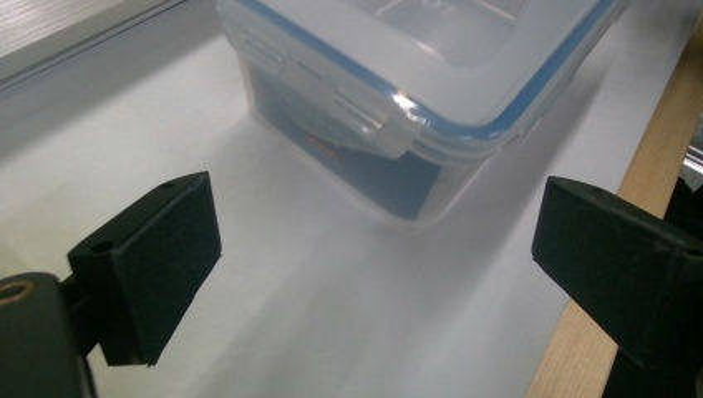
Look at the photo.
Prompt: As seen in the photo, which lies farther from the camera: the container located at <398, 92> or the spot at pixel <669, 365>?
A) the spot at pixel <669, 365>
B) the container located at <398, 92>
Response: B

